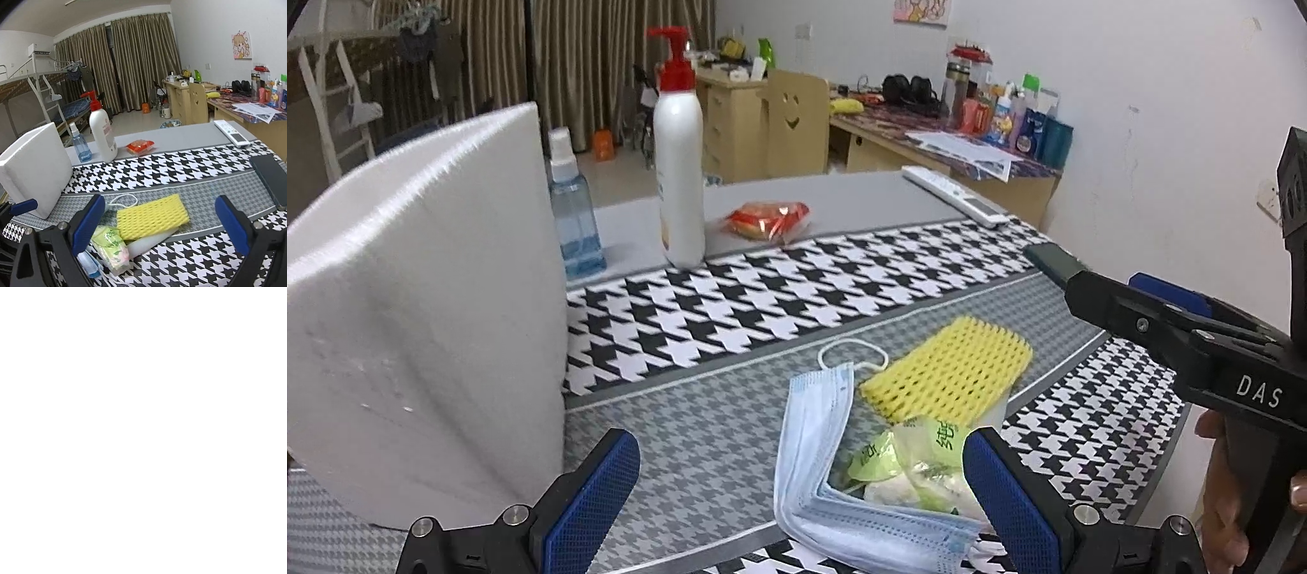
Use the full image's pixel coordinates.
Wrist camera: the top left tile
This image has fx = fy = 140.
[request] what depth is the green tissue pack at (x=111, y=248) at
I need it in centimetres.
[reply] It's 14.8 centimeters away.
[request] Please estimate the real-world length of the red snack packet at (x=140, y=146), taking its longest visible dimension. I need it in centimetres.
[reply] My estimate is 7.4 centimeters.
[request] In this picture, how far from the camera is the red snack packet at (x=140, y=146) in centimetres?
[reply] Looks like 37.7 centimeters.
